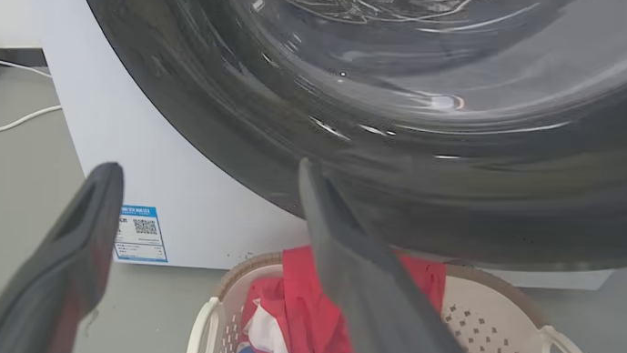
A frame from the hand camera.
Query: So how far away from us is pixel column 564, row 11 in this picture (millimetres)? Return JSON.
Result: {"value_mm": 375}
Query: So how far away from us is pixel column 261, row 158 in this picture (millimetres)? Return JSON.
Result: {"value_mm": 385}
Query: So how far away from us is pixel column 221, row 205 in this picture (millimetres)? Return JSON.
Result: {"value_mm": 489}
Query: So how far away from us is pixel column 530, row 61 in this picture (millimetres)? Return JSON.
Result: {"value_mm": 401}
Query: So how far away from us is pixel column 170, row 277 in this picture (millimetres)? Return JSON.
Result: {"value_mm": 592}
